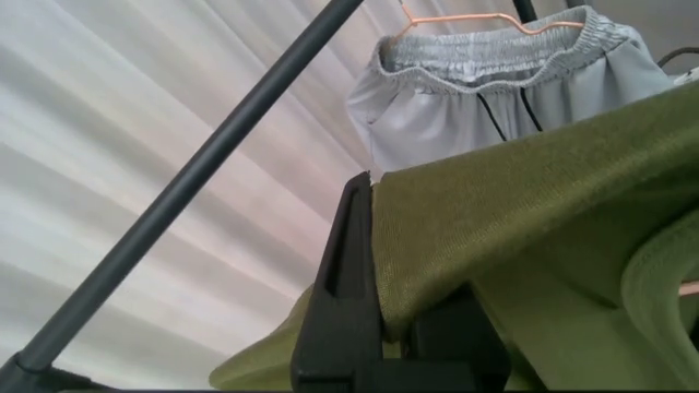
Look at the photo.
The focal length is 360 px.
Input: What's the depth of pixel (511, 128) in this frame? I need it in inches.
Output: Around 18.8 in
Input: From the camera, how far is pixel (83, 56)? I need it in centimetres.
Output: Around 73.6 cm
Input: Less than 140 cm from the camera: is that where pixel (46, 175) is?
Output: Yes
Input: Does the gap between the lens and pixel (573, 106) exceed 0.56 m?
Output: No
